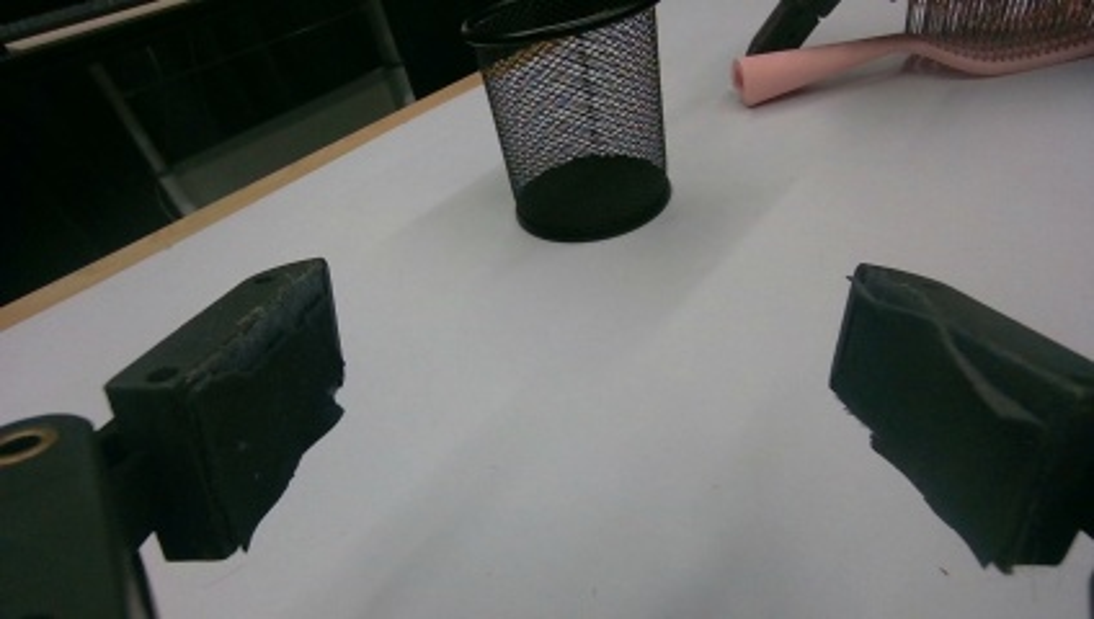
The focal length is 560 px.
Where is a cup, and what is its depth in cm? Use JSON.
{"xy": [563, 50], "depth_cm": 22.6}
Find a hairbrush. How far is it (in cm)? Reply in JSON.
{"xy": [999, 37], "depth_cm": 34.4}
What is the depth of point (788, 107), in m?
0.353
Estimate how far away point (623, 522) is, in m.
0.157
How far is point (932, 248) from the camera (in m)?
0.223
